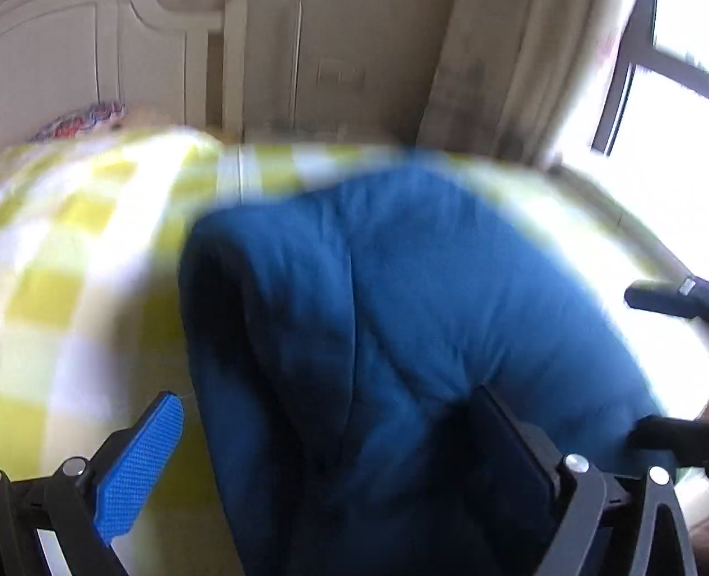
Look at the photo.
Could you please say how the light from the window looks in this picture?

Very bright and overexposed.

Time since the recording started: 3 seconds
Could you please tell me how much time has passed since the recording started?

3 seconds

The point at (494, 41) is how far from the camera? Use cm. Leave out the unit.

80.3

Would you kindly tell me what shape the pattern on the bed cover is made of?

The pattern is made of squares, like a check.

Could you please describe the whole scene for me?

A dark blue piece of fabric is bunched up in front of the camera, over a bed with a yellow and white checked cover. Black gripper parts reach in from the lower edges and the right side. A pale headboard is at the back left, and a bright window is on the right.

